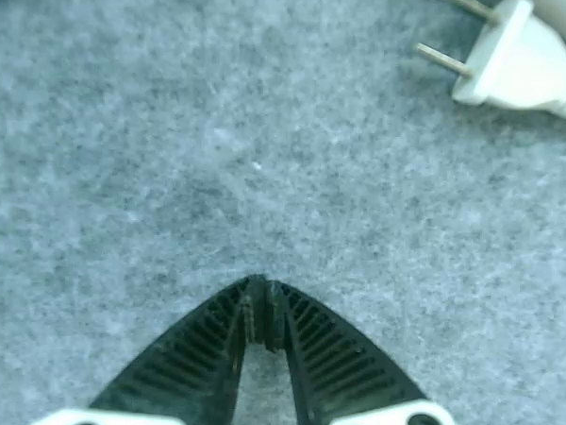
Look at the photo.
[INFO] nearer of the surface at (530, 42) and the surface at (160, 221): the surface at (530, 42)
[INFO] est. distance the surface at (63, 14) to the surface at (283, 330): 9 centimeters
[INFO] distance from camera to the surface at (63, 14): 10 centimeters
